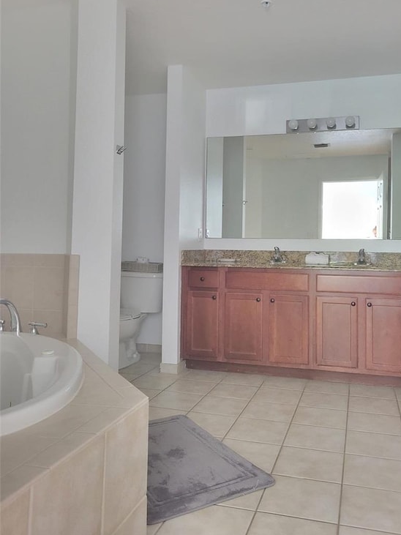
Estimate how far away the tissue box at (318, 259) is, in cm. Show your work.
Edge pixels: (304, 259), (329, 258)
True span ≈ 18.7 cm
Span in pixels = √((329 − 304)² + (259 − 258)²) = 25 px
Focal length ≈ 440 px
Distance = focal length × true span ÷ span in pixels = 440 × 18.7 ÷ 25 = 329.1 cm
